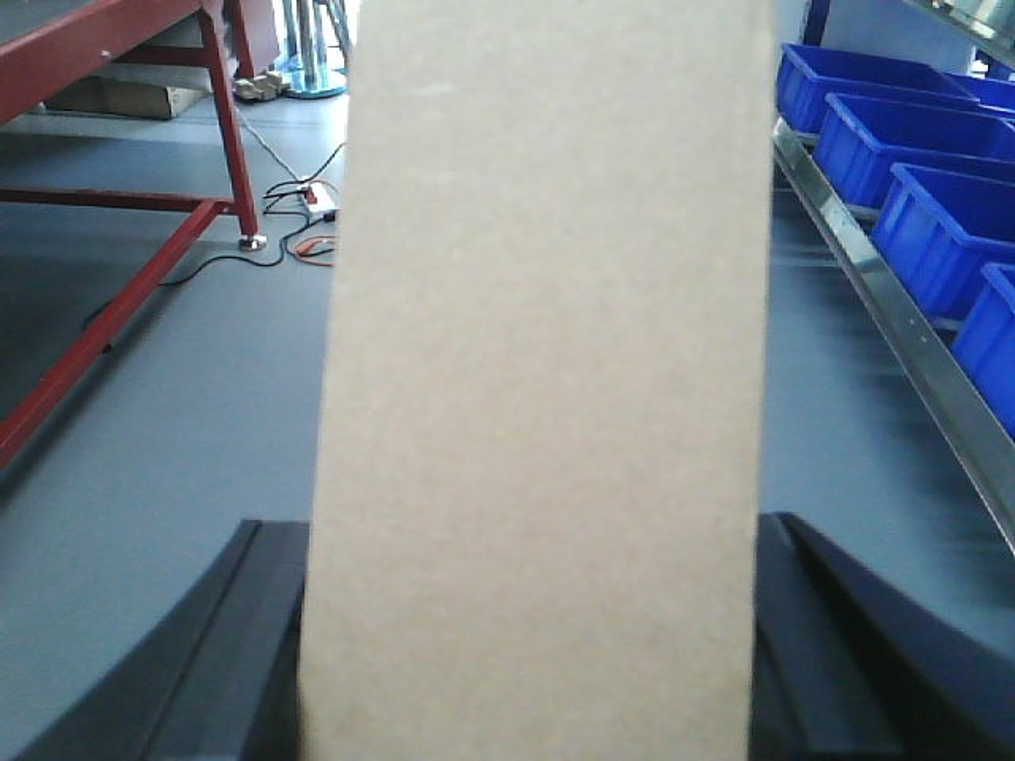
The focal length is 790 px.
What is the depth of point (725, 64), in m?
0.083
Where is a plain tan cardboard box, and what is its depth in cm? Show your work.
Pixel: (540, 382)
Endpoints: (325, 371), (762, 390)
Apparent size = sqrt((762 - 325)^2 + (390 - 371)^2) = 437 px
Physical size ≈ 4.4 cm
Depth = focal length * physical size / apparent size = 790 * 4.4 / 437 = 8.0 cm
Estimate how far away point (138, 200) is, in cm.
221.4
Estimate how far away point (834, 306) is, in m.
2.126
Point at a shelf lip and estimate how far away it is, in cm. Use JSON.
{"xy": [888, 303], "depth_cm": 157.3}
